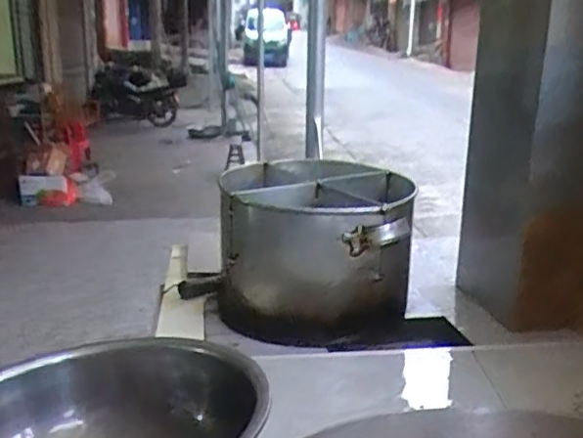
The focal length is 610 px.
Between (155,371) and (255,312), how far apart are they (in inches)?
16.53

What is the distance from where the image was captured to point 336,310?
3.648ft

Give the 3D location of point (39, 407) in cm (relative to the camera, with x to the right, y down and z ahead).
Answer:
(-29.9, 22.3, 71.9)

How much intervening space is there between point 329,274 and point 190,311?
33.7cm

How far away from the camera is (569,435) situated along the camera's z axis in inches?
29.41

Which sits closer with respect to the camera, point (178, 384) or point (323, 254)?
point (178, 384)

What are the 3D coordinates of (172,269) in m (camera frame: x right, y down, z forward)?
(-0.298, 0.126, 1.519)

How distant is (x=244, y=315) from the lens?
1.169 m

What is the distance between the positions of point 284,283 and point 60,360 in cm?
47.1

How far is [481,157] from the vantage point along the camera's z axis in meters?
1.359

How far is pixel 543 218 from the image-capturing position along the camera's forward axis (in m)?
1.160

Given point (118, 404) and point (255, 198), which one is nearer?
point (118, 404)

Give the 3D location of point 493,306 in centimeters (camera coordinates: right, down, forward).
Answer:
(40.8, 17.7, 122.3)

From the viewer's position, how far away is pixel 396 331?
47.63 inches

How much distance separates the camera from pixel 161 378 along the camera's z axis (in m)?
0.736

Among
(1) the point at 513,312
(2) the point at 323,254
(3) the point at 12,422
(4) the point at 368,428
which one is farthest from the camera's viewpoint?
(1) the point at 513,312

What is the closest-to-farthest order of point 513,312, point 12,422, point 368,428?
point 12,422 < point 368,428 < point 513,312

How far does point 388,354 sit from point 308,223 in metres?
0.255

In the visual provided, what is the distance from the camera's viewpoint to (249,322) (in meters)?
1.164

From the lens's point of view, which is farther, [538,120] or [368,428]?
[538,120]

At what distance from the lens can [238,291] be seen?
1.152 metres

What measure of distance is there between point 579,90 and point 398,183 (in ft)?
1.299

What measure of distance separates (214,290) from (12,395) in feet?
1.937
